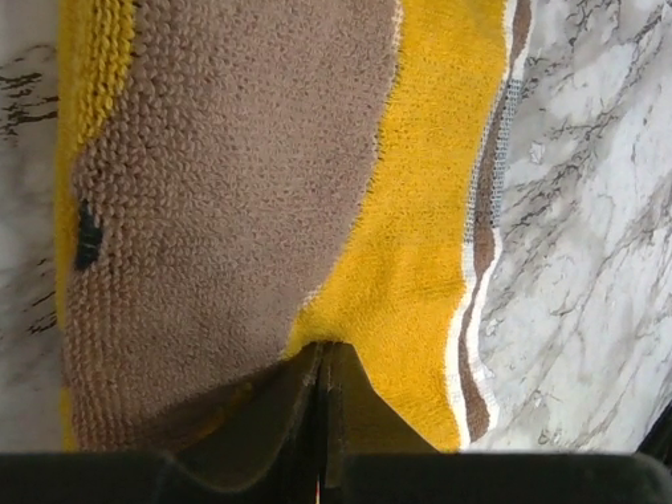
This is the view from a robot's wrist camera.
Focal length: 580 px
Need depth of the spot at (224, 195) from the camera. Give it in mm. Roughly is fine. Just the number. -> 112
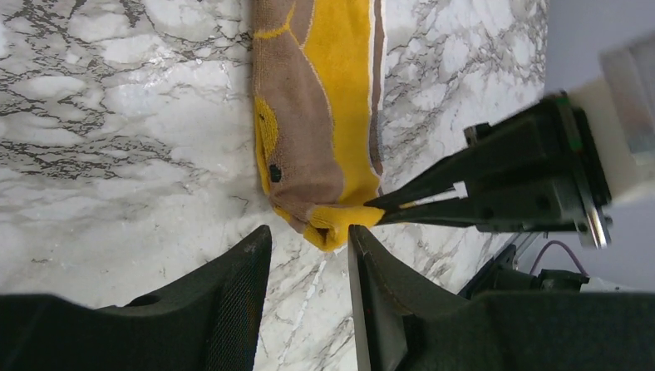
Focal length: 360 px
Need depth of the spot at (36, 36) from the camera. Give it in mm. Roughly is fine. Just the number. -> 157
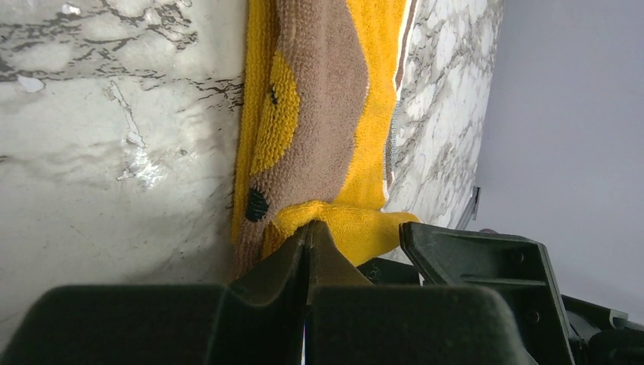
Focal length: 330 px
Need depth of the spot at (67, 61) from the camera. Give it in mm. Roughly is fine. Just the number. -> 70
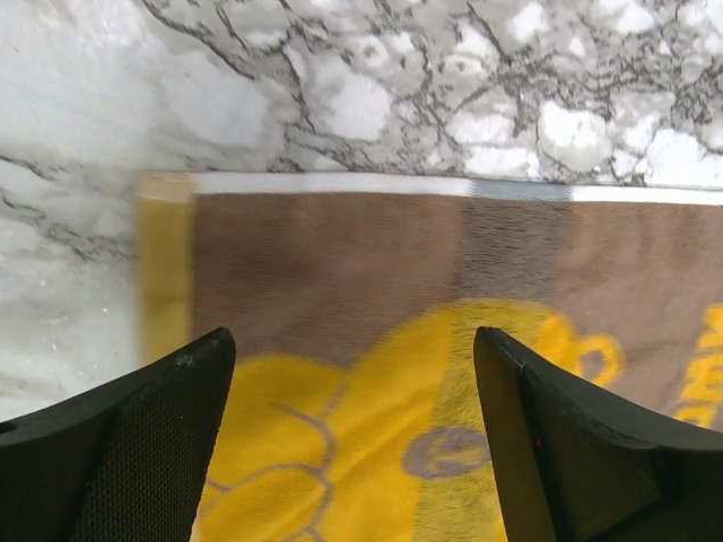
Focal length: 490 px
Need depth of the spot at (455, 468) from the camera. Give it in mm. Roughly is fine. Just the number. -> 231
